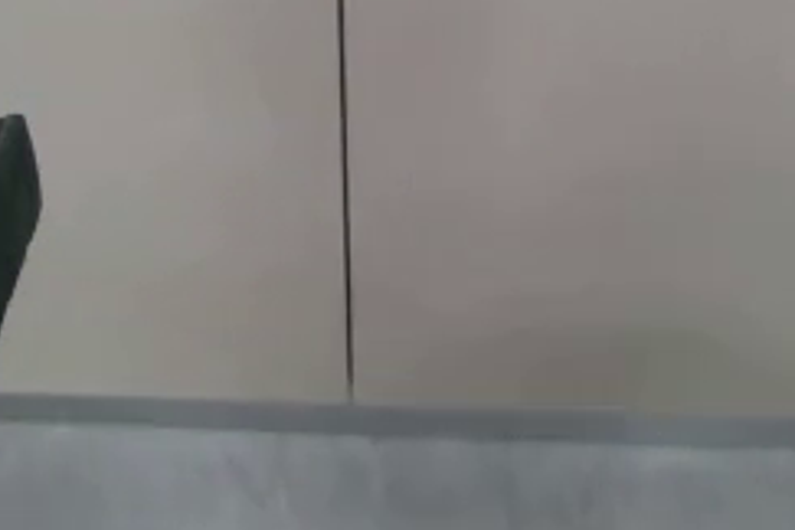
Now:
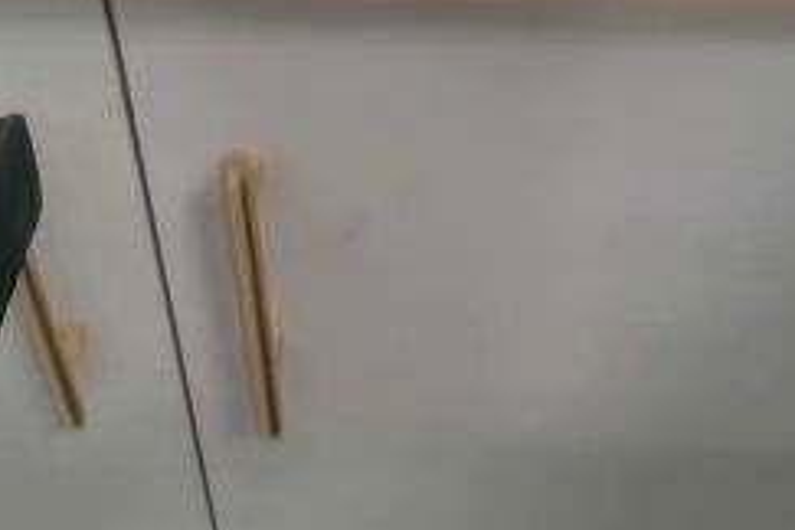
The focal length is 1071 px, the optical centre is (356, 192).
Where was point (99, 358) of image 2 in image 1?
out of view
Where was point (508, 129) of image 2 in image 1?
out of view
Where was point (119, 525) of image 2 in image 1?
[245, 22]
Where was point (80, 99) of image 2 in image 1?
out of view
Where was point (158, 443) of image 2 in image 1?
out of view
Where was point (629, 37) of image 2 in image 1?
out of view
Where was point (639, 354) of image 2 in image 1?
out of view
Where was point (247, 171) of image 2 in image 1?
out of view
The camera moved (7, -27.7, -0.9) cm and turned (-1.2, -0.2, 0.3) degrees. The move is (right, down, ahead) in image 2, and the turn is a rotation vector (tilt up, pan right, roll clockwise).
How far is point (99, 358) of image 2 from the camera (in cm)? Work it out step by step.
In image 1: out of view, so can't triangulate
Depth by eye ~ 45.7 cm
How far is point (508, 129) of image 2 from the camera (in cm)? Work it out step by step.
In image 1: out of view, so can't triangulate
Depth by eye ~ 35.1 cm
